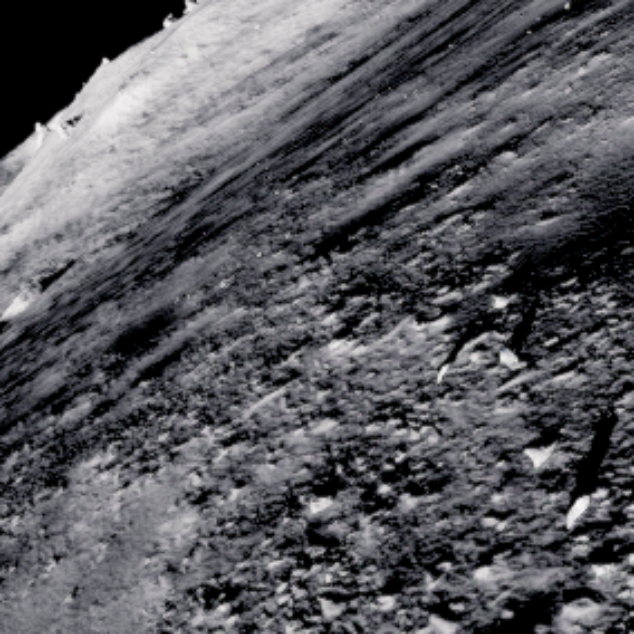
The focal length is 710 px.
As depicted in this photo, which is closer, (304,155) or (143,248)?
(304,155)

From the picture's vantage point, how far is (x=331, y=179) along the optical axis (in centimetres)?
575

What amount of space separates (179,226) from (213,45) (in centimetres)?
6195

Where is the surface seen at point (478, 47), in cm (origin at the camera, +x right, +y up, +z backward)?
(155, 258, -648)

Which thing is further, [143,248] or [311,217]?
[143,248]

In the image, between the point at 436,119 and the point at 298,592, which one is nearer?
the point at 298,592

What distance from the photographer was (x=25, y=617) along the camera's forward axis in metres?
2.53

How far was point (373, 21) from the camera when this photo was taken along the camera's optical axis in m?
39.8

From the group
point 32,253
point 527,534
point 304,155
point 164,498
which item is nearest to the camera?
point 527,534

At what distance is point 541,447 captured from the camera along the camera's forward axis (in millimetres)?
1407

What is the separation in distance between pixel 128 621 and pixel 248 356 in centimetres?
140

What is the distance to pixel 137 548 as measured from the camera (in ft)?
7.76

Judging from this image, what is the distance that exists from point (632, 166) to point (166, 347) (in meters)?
3.18

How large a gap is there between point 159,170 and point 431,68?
39258 mm

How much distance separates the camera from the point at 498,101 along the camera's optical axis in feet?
13.4

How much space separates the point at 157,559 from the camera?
220cm

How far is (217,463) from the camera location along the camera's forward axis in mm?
2482

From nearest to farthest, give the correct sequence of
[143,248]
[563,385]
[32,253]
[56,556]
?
1. [563,385]
2. [56,556]
3. [143,248]
4. [32,253]

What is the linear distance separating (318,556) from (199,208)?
508 inches

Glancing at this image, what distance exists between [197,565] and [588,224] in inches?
56.8

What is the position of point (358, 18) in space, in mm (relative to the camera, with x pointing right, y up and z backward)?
(2736, 19342, -44293)

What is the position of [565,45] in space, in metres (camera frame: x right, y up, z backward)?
(1.54, 1.68, -4.13)

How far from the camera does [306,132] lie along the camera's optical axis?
12.1 metres
